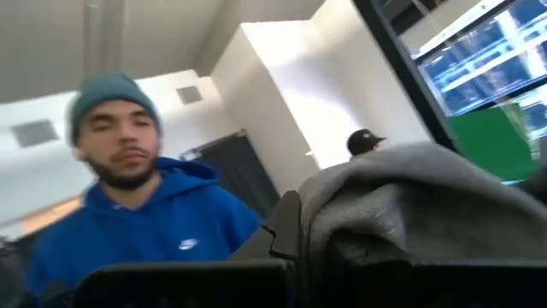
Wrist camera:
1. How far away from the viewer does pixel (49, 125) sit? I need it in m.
Roughly 3.03 metres from the viewpoint.
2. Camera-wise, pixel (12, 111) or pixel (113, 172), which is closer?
Closer: pixel (113, 172)
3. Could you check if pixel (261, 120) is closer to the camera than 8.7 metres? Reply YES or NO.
YES
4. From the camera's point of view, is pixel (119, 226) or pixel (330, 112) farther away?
It would be pixel (330, 112).
